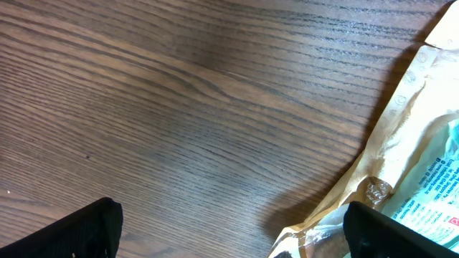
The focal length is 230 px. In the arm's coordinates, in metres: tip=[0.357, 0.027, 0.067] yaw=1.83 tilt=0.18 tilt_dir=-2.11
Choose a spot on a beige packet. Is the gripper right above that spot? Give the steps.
Beige packet: pixel (423, 104)
Where the gripper would land: (242, 144)
Error right in the image ~ 0.100 m
Error up in the image ~ 0.035 m
Image right, in the arm's axes = (cos(yaw), sin(yaw)) = (cos(1.83), sin(1.83)) = (-0.256, 0.967)
Image up, in the arm's axes = (-sin(yaw), cos(yaw)) = (-0.967, -0.256)
Move = error right * image right + error up * image up = 0.100 * (-0.256, 0.967) + 0.035 * (-0.967, -0.256) = (-0.059, 0.088) m
Goal = tip + move = (0.357, 0.027) + (-0.059, 0.088) = (0.298, 0.115) m
Distance to move = sqrt((-0.059)**2 + 0.088**2) = 0.106 m
Lined up (within 0.02 m)? 0.106 >= 0.02, so no
